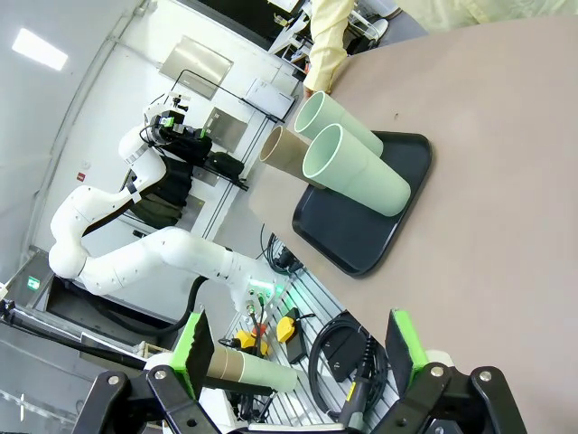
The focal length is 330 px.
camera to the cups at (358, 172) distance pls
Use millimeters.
436 millimeters
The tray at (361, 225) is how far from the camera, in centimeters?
57.2 centimeters
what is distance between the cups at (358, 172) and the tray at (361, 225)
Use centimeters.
15.7 centimeters
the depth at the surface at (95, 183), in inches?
146.2 inches
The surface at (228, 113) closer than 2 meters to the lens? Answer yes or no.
No
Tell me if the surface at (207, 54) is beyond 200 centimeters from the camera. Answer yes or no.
Yes
